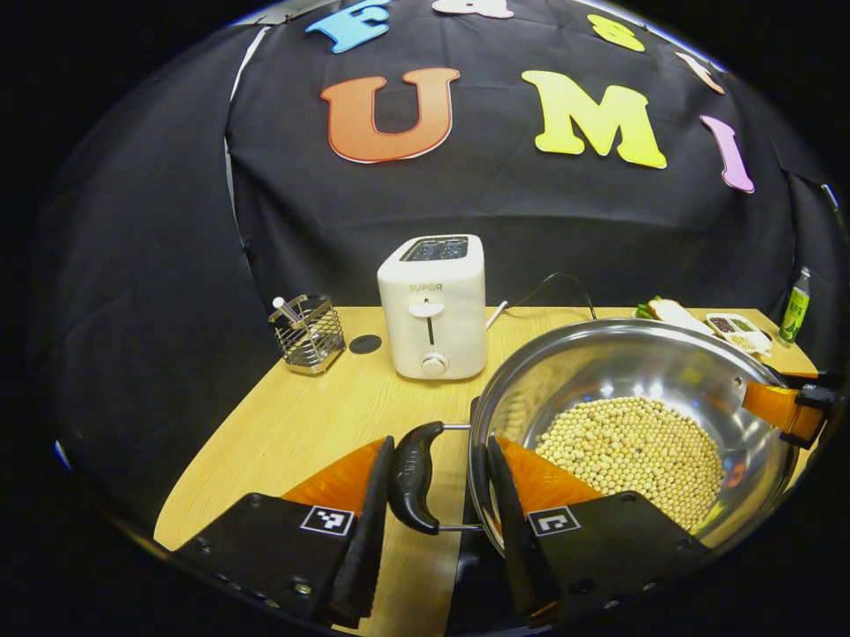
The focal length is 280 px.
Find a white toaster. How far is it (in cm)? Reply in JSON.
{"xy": [429, 277], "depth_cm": 28.5}
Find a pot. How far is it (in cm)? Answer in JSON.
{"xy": [611, 356], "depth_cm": 22.6}
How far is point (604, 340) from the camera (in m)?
0.225
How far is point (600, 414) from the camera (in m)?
0.206
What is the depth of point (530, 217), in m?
0.546
